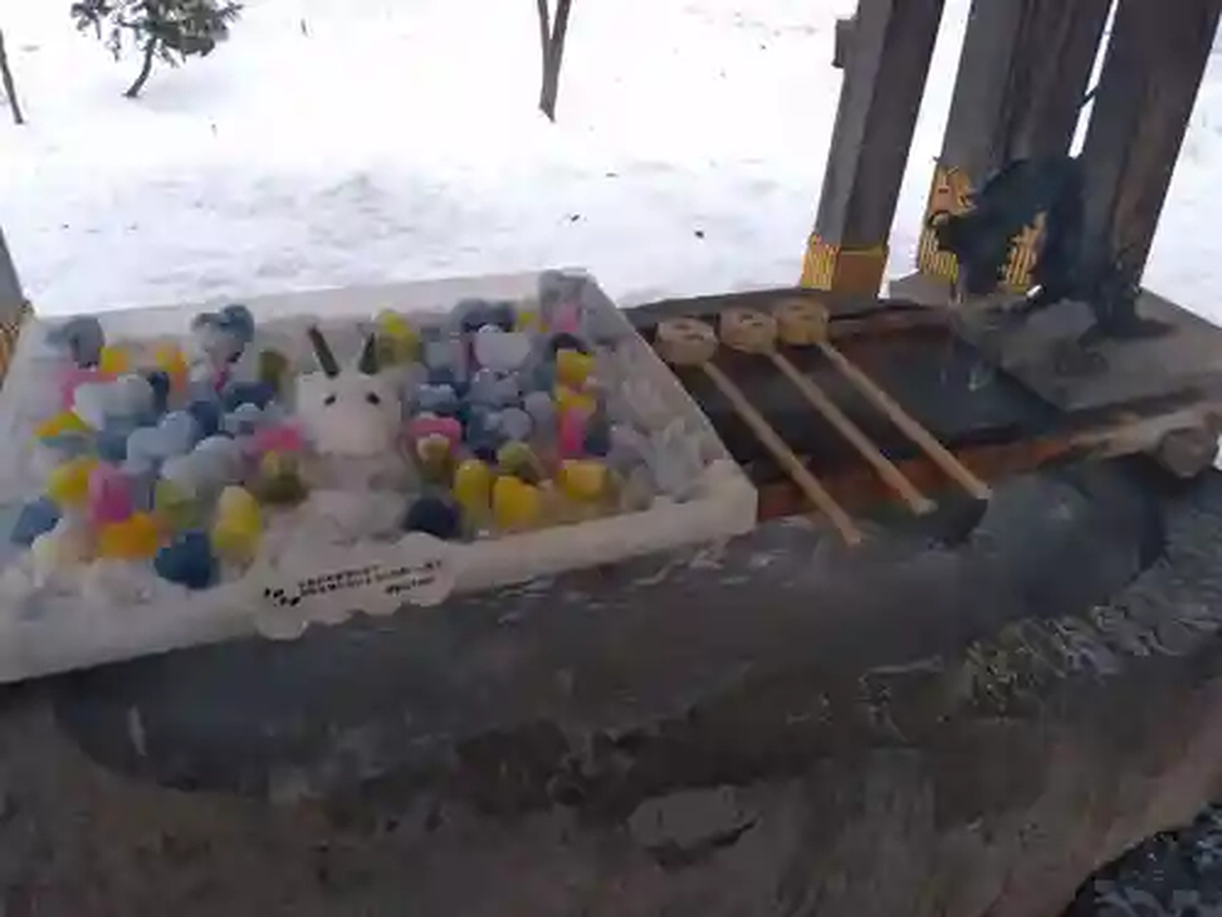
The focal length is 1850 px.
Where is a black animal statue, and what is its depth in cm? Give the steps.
Position in the image: (1052, 253)
Edges: (973, 194), (1157, 333)
Size in the image = √((1157 - 973)² + (333 - 194)²) = 231 px
Physical size ≈ 42.0 cm
Distance = focal length · physical size / size in the image = 1850 · 42.0 / 231 = 336.4 cm
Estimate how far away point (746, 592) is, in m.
2.761
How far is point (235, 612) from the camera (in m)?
2.511
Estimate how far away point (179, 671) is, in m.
2.539
